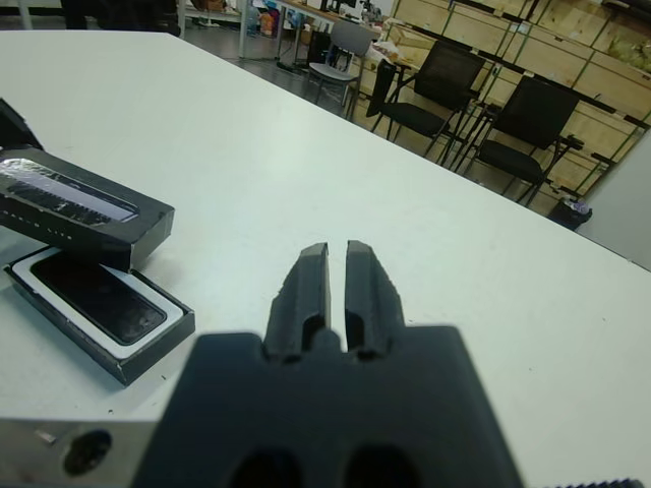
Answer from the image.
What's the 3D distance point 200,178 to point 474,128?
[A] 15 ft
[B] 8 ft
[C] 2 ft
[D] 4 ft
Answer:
[B]
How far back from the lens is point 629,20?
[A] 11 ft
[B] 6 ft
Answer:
[B]
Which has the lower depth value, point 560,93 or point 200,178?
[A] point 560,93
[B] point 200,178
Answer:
[B]
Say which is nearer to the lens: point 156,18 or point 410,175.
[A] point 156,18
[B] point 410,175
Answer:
[B]
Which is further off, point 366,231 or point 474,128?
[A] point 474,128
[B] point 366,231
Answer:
[A]
